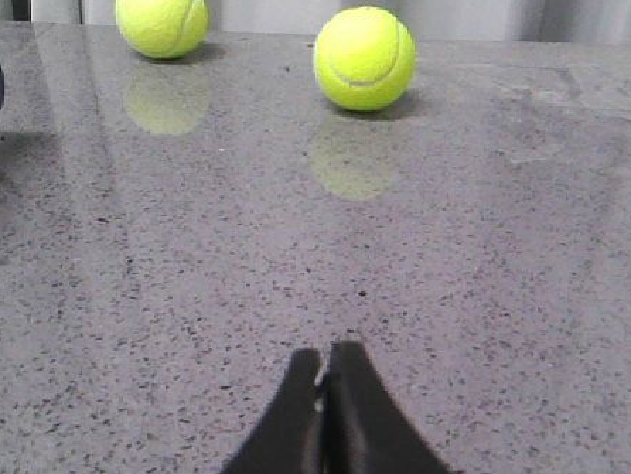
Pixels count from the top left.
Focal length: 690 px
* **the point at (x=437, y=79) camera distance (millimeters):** 525
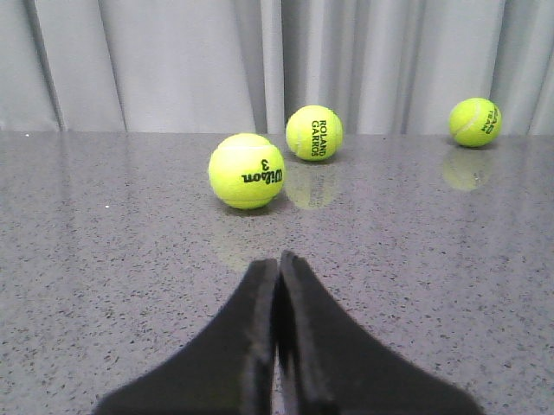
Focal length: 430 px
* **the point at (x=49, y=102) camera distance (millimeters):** 620
